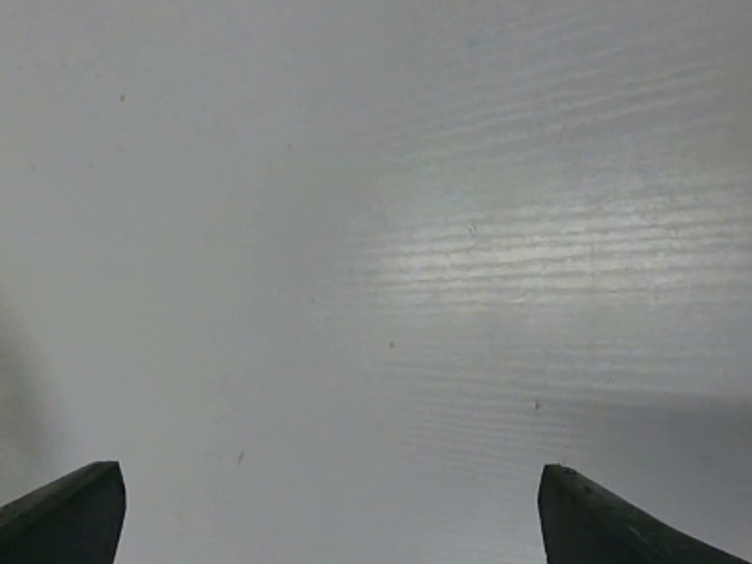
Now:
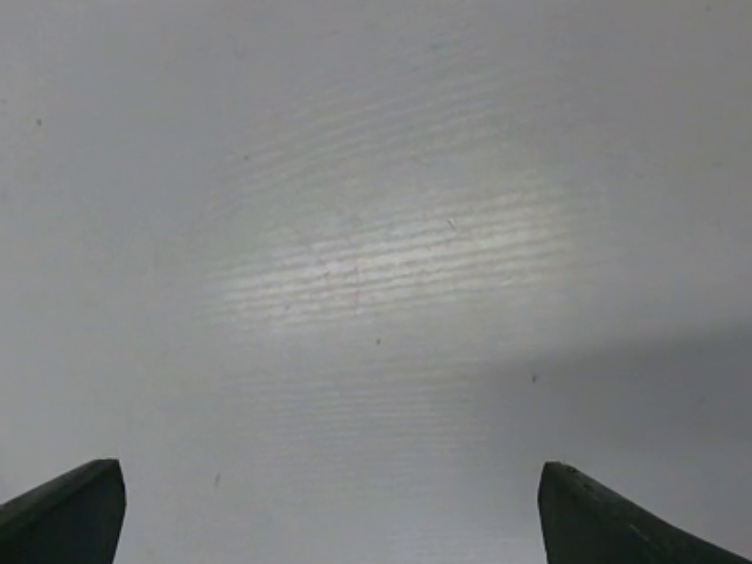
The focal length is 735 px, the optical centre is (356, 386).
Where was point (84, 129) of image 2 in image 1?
[157, 107]
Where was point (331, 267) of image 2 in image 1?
[356, 264]
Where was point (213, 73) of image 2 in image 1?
[267, 59]
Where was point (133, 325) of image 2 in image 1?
[183, 300]
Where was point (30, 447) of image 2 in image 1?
[96, 401]
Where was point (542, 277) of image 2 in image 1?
[556, 298]
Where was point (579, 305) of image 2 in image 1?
[591, 333]
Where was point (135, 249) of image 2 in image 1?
[190, 227]
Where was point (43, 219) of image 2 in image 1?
[119, 190]
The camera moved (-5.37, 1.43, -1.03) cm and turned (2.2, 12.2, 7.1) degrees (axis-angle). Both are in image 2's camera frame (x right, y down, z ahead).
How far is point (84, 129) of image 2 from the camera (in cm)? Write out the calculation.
Match in image 1: (157, 107)
Lens distortion: small
Corrected for the turn = (157, 107) rotated by (-2.2, -12.2, -7.1) degrees = (-55, 154)
Shift in x = -55 − 84 = -139 px
Pixels from centre = -55 − 356 = -411 px
Depth = (focal length × move right − pixels from centre × move ahead) ÷ shift = (735 × (-5.37) − (-411) × (-1.03)) ÷ (-139) = (-3946.95 − 423.33) ÷ (-139) = -4370.28 ÷ (-139) = 31.4 cm
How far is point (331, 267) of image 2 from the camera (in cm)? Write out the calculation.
Match in image 1: (356, 264)
Lens distortion: small
Corrected for the turn = (356, 264) rotated by (-2.2, -12.2, -7.1) degrees = (184, 301)
Shift in x = 184 − 331 = -147 px
Pixels from centre = 184 − 356 = -172 px
Depth = (focal length × move right − pixels from centre × move ahead) ÷ shift = (735 × (-5.37) − (-172) × (-1.03)) ÷ (-147) = (-3946.95 − 177.16) ÷ (-147) = -4124.11 ÷ (-147) = 28.1 cm
